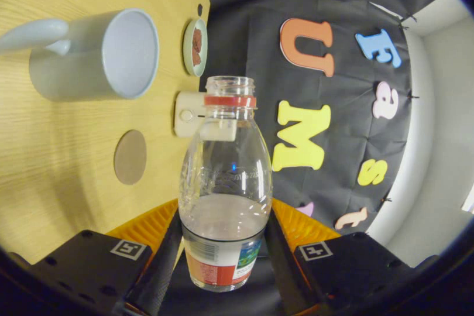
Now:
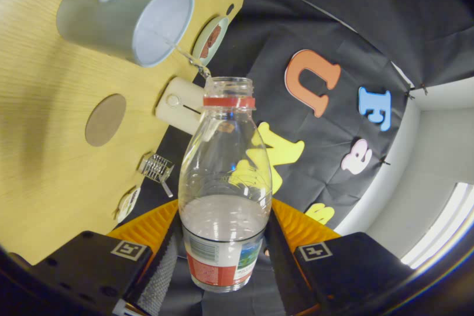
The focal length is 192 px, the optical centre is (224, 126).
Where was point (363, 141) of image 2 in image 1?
[383, 84]
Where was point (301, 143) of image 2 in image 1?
[325, 107]
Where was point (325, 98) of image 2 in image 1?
[329, 56]
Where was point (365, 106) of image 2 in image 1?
[369, 50]
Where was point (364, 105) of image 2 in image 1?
[368, 50]
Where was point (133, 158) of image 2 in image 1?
[173, 182]
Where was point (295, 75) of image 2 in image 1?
[291, 45]
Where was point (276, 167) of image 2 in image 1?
[312, 140]
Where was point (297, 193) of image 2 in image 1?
[343, 157]
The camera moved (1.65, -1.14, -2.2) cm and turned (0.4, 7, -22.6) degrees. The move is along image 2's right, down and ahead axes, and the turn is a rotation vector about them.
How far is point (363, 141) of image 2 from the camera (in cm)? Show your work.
Match in image 1: (383, 84)
Lens distortion: too large to triangulate
Depth ≈ 96.8 cm
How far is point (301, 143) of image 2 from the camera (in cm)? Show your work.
Match in image 1: (325, 107)
Lens distortion: too large to triangulate
Depth ≈ 92.0 cm
